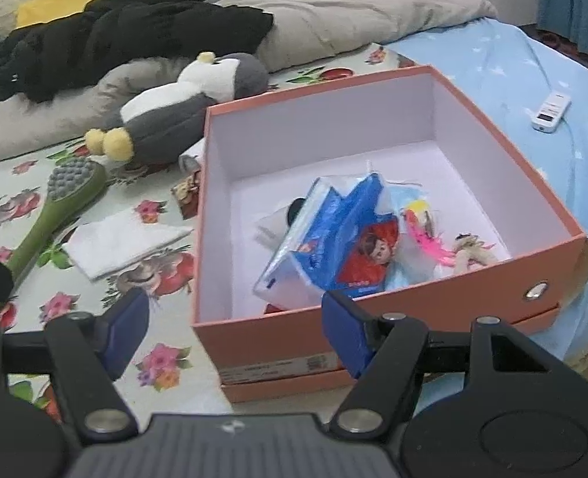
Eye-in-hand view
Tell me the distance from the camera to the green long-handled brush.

0.572 m.

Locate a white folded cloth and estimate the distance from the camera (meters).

[127, 238], 0.544 m

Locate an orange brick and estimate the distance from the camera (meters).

Not in the image.

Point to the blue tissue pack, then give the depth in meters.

[336, 233], 0.374 m

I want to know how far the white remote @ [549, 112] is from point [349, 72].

0.399 m.

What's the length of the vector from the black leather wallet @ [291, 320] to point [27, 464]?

Not found.

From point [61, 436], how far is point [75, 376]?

0.017 m.

